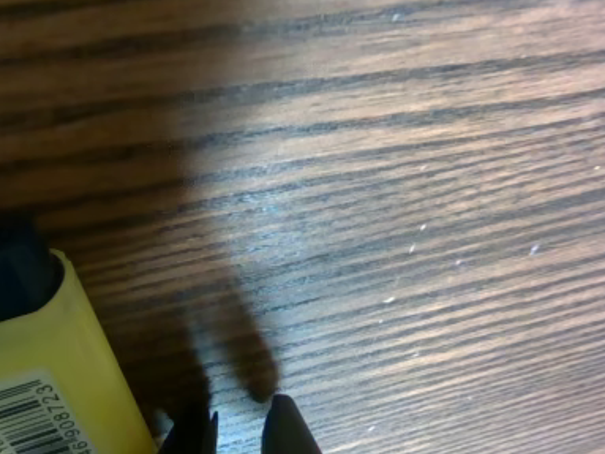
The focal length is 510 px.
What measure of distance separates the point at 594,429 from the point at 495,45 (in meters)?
0.12

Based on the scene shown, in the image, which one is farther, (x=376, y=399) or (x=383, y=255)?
(x=376, y=399)

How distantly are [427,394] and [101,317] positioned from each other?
0.07m

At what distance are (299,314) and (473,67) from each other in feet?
0.15

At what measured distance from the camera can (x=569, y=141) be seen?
0.09 m

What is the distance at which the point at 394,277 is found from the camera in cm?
9.1

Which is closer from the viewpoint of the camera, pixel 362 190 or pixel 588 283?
pixel 362 190

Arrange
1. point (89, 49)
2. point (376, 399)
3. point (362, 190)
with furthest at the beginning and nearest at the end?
point (376, 399), point (362, 190), point (89, 49)

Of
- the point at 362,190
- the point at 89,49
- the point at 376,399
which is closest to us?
the point at 89,49

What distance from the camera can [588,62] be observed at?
3.16 inches

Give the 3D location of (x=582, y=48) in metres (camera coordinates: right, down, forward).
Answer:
(0.039, -0.025, 0.079)

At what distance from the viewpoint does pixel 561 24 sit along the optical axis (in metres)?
0.07

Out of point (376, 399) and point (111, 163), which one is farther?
point (376, 399)

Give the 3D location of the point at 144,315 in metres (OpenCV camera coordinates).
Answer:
(-0.024, 0.014, 0.077)

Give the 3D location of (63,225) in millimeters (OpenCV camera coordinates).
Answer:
(-32, 0, 64)

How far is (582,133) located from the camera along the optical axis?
88 millimetres

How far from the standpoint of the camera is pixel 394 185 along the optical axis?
0.263ft

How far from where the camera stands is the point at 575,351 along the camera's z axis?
12.4 centimetres

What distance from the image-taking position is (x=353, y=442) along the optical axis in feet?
0.38

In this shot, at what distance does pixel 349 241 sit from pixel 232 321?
23 mm

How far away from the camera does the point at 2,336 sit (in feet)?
0.19

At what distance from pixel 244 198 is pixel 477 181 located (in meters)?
0.04

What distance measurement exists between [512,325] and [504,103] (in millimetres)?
50
